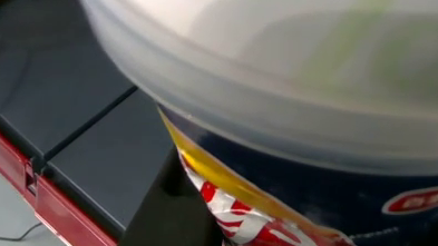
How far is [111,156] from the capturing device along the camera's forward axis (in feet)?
0.971

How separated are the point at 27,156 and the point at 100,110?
6.2 centimetres

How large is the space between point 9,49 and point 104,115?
0.408 ft

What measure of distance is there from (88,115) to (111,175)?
65 mm

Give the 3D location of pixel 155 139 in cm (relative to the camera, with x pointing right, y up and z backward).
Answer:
(-4.9, -1.3, -30.4)

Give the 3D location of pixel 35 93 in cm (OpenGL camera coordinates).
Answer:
(-15.5, 2.5, -33.7)

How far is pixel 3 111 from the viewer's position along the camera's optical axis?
12.96 inches

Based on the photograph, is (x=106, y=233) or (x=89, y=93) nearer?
(x=106, y=233)

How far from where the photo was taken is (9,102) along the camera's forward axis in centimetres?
33.4

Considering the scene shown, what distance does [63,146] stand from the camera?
312 millimetres

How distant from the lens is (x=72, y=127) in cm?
31.7

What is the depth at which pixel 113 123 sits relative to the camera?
315 millimetres

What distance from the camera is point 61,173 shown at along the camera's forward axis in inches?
11.47

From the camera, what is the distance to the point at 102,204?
0.274m

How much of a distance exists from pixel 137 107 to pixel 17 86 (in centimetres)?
10.9

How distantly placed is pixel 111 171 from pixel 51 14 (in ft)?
0.654

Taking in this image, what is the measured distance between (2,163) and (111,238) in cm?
12.3

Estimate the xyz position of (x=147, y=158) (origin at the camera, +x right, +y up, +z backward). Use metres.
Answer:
(-0.053, -0.027, -0.294)

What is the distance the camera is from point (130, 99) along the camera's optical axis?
328 millimetres
